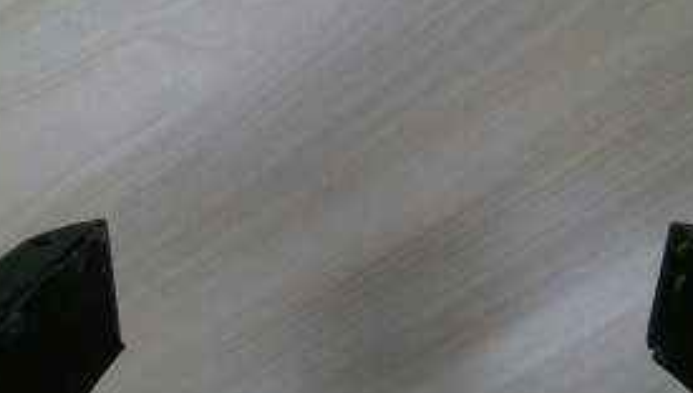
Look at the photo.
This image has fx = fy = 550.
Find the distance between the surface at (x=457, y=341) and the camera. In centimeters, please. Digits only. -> 16.2
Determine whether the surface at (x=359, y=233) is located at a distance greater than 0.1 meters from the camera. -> yes
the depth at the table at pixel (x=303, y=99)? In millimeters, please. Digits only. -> 170
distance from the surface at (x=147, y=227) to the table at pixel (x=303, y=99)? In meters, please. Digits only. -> 0.063
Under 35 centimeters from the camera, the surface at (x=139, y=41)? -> yes
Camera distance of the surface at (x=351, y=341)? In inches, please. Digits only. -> 6.4
